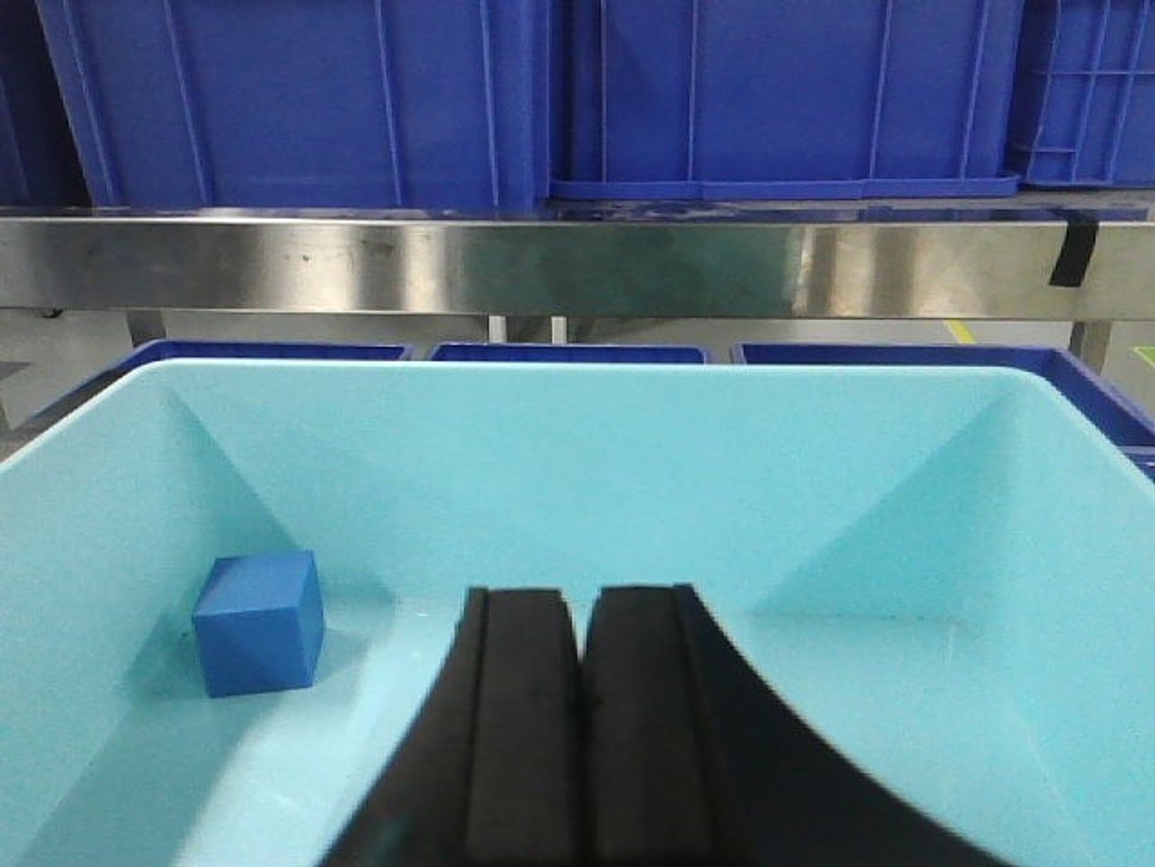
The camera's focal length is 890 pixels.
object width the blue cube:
4 cm
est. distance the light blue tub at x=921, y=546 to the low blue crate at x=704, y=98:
44 cm
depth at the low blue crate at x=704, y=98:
67 cm
